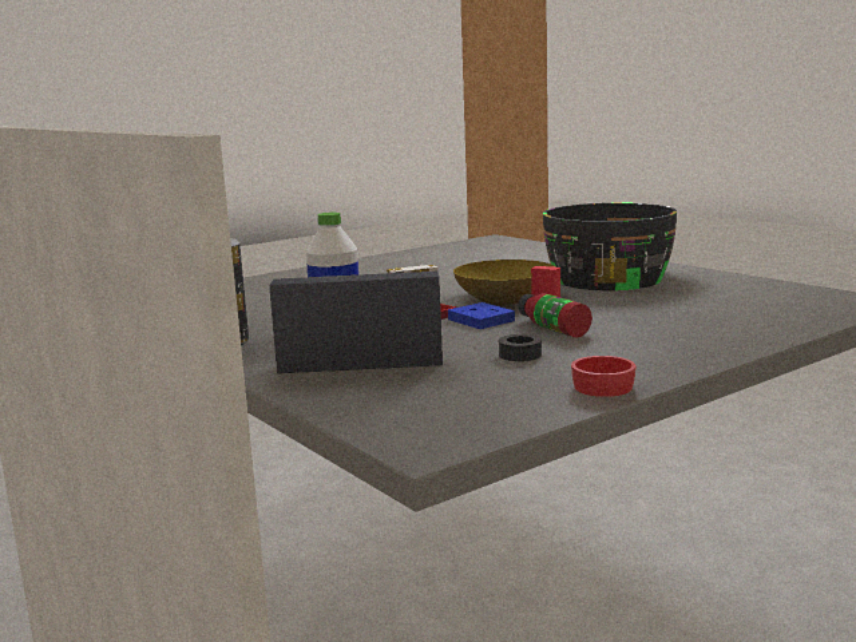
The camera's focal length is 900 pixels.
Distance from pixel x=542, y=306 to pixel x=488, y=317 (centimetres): 7.6
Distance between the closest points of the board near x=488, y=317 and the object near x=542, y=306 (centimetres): 0.7
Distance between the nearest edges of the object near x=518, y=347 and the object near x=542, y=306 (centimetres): 5.7
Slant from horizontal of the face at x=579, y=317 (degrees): 90
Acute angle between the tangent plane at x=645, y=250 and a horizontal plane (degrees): 81
